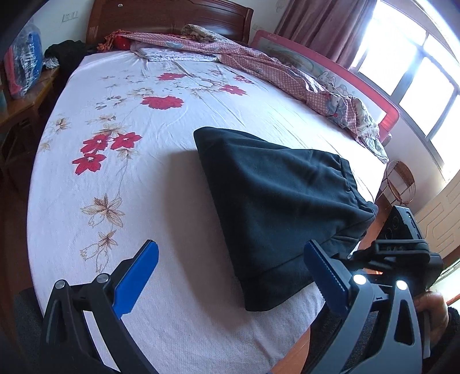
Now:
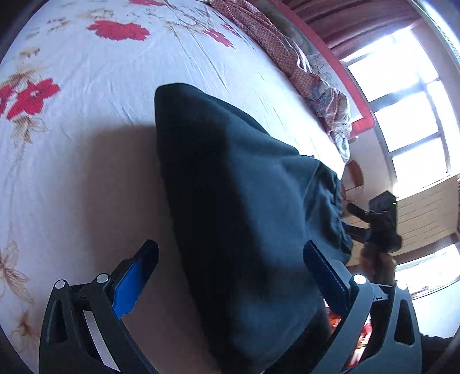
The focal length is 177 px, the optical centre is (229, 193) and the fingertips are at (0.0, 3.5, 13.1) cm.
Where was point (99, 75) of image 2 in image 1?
[162, 129]
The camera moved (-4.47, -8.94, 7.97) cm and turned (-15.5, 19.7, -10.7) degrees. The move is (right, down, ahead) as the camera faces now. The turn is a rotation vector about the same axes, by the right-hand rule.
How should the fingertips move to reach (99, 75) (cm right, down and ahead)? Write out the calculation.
Match in image 1: (162, 129)
Lens distortion: too large to triangulate
Depth: about 11.2 cm
Right of the camera: about -13.2 cm
Down from the camera: about -12.0 cm
From the fingertips = (right, down, depth) - fingertips = (-13.2, -12.0, 11.2) - (0.0, 3.5, 13.1) = (-13.2, -15.5, -1.9) cm
Would closing now pinch that exact spot? no
